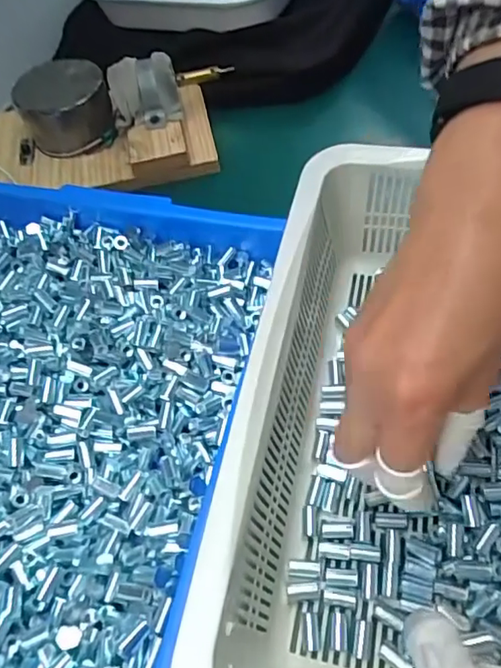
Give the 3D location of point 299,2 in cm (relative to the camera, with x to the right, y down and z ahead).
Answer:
(5.1, -34.5, 53.8)

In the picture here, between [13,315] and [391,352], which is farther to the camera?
[13,315]

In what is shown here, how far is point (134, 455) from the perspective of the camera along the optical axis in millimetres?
328

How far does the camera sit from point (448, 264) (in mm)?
210

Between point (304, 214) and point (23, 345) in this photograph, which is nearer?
point (304, 214)

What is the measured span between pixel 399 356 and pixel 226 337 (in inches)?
6.48

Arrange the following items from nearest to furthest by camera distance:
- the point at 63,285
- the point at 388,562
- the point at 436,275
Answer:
the point at 436,275 → the point at 388,562 → the point at 63,285

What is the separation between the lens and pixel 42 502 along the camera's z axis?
315mm

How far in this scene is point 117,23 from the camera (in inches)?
23.07

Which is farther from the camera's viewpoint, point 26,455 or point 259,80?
point 259,80

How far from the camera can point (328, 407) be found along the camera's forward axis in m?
0.34

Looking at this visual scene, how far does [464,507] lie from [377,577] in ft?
0.20

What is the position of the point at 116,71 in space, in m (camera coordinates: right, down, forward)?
(-0.115, -0.224, 0.449)

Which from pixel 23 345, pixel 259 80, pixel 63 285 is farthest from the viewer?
pixel 259 80

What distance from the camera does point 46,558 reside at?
0.30m

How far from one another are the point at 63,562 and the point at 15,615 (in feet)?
0.10

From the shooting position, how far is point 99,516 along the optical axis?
12.39 inches

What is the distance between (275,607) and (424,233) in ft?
0.68

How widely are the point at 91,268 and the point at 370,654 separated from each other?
299mm

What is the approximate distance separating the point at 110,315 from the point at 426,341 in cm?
22.2

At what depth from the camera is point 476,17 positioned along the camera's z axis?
0.752 feet

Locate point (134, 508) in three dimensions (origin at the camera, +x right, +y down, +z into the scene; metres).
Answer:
(-0.063, 0.096, 0.304)

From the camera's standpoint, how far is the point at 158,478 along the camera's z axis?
1.037 ft
